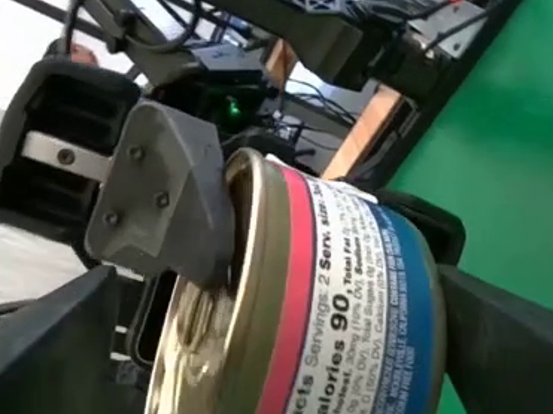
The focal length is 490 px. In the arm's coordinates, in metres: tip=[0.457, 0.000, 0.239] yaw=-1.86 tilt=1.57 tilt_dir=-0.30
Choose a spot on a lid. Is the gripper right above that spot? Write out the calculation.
Lid: at (210, 309)
Where the gripper would land: (282, 291)
Offset right in the image ≈ -0.011 m
Offset up in the image ≈ 0.000 m
Image right, in the arm's axes = (cos(yaw), sin(yaw)) = (cos(-1.86), sin(-1.86)) = (-0.285, -0.958)
Image up, in the arm's axes = (-sin(yaw), cos(yaw)) = (0.958, -0.285)
Move = offset right × image right + offset up × image up = -0.011 × (-0.285, -0.958) + 0.000 × (0.958, -0.285) = (0.003, 0.011) m
New position = tip + move = (0.457, 0.000) + (0.003, 0.011) = (0.460, 0.011) m
Length of the move = √(0.003² + 0.011²) = 0.011 m
Lined up (within 0.02 m)? 0.011 < 0.02, so yes
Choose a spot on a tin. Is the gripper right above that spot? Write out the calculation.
Tin: at (343, 332)
Where the gripper would land: (282, 291)
Offset right in the image ≈ 0.008 m
Offset up in the image ≈ -0.024 m
Image right, in the arm's axes = (cos(yaw), sin(yaw)) = (cos(-1.86), sin(-1.86)) = (-0.285, -0.958)
Image up, in the arm's axes = (-sin(yaw), cos(yaw)) = (0.958, -0.285)
Move = offset right × image right + offset up × image up = 0.008 × (-0.285, -0.958) + (-0.024) × (0.958, -0.285) = (-0.025, -0.001) m
New position = tip + move = (0.457, 0.000) + (-0.025, -0.001) = (0.432, -0.001) m
Length of the move = √((-0.025)² + (-0.001)²) = 0.025 m
Lined up (within 0.02 m)? 0.025 ≥ 0.02, so no
